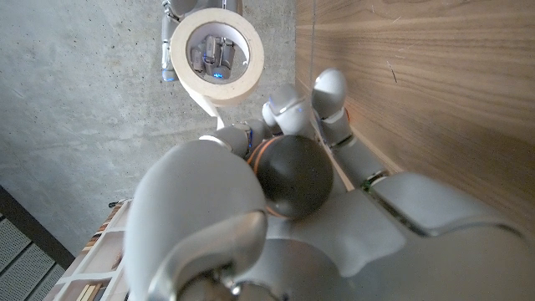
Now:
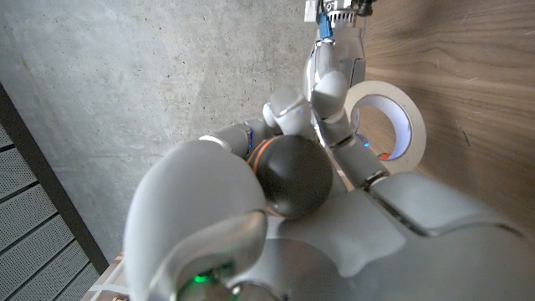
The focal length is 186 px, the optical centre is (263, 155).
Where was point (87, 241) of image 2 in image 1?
[48, 242]
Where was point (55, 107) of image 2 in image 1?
out of view
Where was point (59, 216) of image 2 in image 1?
[7, 220]
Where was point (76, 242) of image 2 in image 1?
[34, 244]
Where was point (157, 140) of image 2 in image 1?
[112, 122]
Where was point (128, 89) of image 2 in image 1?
[65, 64]
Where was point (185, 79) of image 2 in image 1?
[134, 49]
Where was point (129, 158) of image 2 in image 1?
[81, 146]
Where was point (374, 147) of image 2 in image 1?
hidden
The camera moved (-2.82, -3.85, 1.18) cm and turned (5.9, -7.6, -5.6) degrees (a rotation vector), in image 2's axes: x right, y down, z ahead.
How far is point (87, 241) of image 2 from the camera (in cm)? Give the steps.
In image 1: (48, 242)
Lens distortion: small, but non-square pixels can throw off triangulation
Estimated depth ≈ 125.8 cm
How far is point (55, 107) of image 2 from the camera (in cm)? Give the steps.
In image 1: out of view, so can't triangulate
Estimated depth ≈ 92.4 cm
